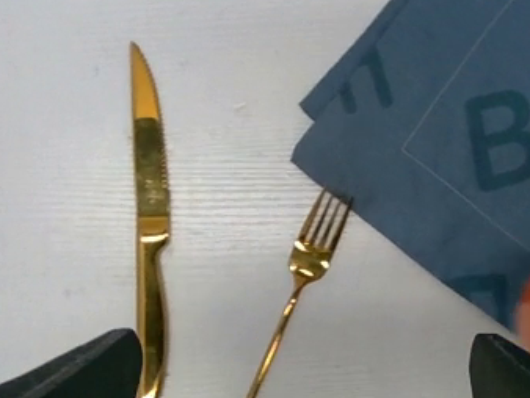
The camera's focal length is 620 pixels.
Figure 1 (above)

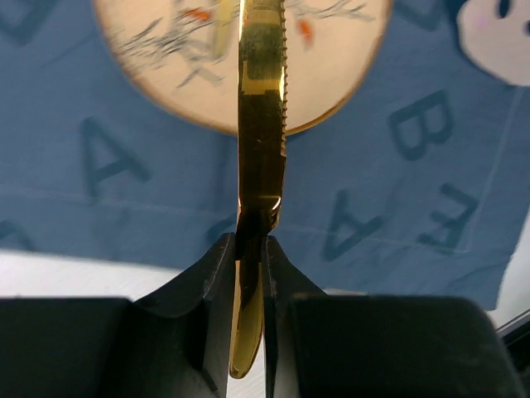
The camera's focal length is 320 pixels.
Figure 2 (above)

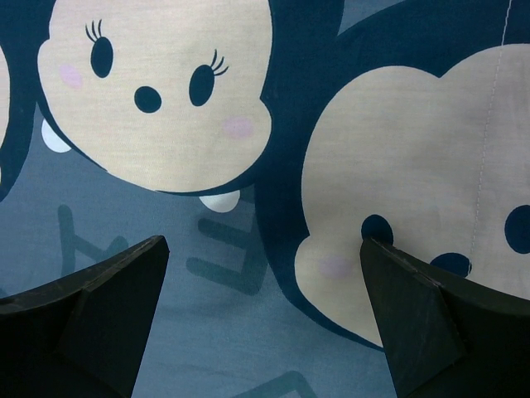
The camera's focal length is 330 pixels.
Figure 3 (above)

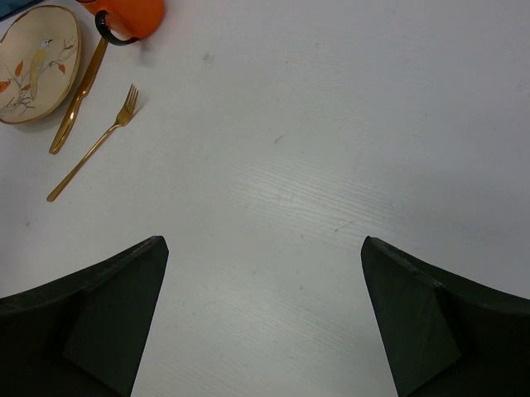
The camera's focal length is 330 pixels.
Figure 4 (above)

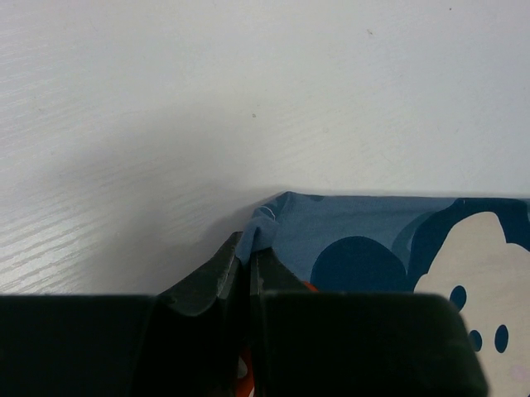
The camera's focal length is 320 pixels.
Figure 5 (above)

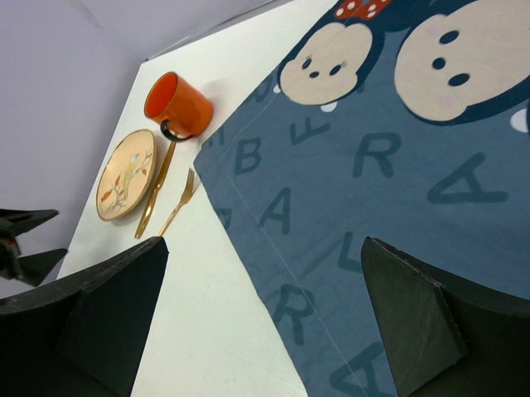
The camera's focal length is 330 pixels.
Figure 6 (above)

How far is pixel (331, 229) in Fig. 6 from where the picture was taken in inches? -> 13.9
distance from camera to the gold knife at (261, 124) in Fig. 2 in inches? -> 4.9
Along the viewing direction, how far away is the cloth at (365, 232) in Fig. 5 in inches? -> 7.1
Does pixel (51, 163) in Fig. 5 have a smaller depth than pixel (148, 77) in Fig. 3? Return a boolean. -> True
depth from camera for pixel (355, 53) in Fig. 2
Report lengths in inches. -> 9.4
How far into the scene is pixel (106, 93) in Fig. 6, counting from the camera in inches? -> 33.5
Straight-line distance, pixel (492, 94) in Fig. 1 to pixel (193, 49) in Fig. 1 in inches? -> 7.1
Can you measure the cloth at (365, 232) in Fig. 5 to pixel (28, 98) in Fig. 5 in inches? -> 6.7
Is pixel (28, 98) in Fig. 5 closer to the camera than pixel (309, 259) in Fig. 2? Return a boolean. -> True
